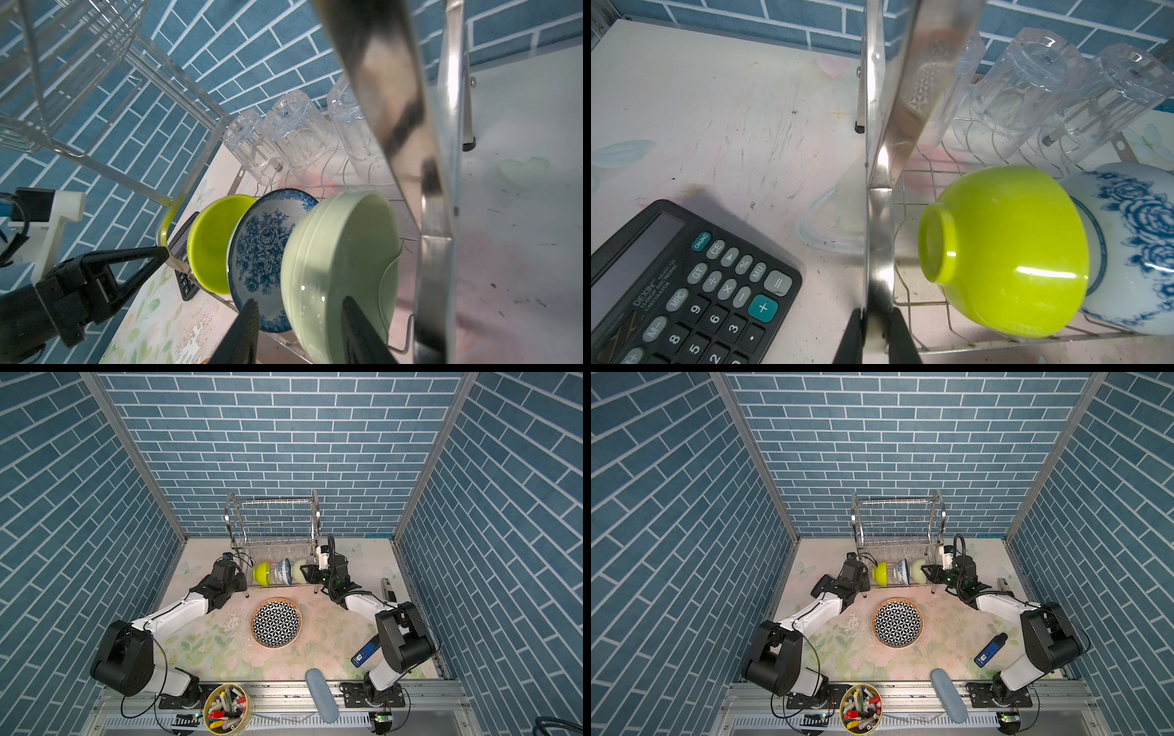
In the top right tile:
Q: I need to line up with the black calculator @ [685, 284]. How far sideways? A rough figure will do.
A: 0.16 m left
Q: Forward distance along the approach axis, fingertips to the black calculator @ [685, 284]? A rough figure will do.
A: 0.07 m
